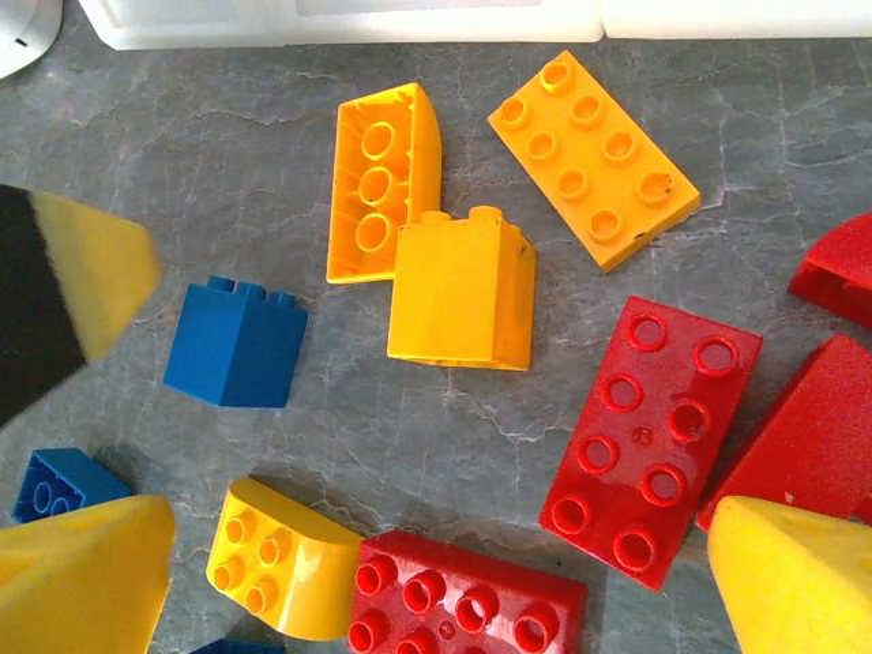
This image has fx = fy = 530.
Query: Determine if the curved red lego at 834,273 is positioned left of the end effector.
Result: No
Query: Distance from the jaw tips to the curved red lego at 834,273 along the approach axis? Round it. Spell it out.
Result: One inch
